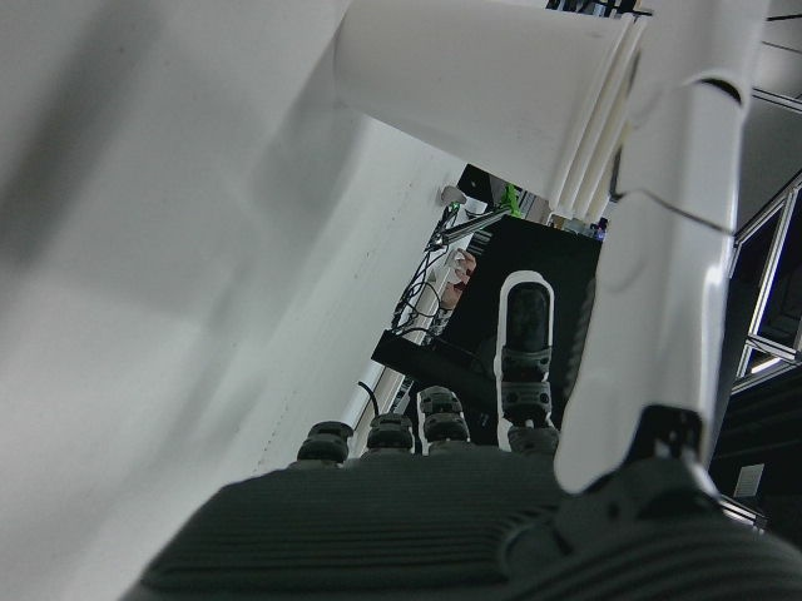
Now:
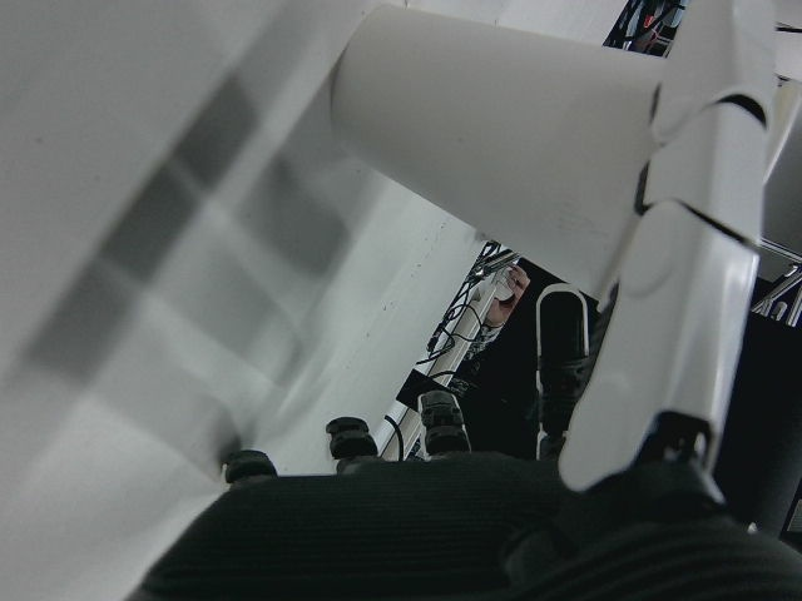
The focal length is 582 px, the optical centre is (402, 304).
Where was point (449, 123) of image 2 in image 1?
[431, 65]
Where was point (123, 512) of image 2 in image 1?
[181, 395]
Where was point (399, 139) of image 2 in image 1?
[391, 82]
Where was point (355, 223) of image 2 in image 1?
[346, 168]
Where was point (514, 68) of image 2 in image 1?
[479, 21]
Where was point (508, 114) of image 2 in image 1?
[477, 55]
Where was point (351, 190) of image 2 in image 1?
[345, 137]
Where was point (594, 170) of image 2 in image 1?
[543, 91]
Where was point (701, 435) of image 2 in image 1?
on the gripper
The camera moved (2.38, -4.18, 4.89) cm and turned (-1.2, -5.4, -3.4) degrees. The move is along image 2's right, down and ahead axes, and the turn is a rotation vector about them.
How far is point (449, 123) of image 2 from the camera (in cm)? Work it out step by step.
Match in image 1: (431, 65)
Lens distortion: small
Corrected for the turn = (431, 65) rotated by (1.2, 5.4, 3.4) degrees = (502, 52)
Shift in y = 52 - 123 = -71 px
Pixels from centre = 52 - 304 = -252 px
Depth = (focal length · move down - pixels from centre · move ahead) / shift = (582 · (-4.18) - (-252) · 4.89) / (-71) = (-2432.76 - (-1232.28)) / (-71) = -1200.48 / (-71) = 16.9 cm
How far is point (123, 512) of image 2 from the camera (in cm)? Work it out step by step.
Match in image 1: (181, 395)
Lens distortion: small
Corrected for the turn = (181, 395) rotated by (1.2, 5.4, 3.4) degrees = (238, 369)
Shift in y = 369 - 512 = -143 px
Pixels from centre = 369 - 304 = 65 px
Depth = (focal length · move down - pixels from centre · move ahead) / shift = (582 · (-4.18) - 65 · 4.89) / (-143) = (-2432.76 - 317.85) / (-143) = -2750.61 / (-143) = 19.2 cm
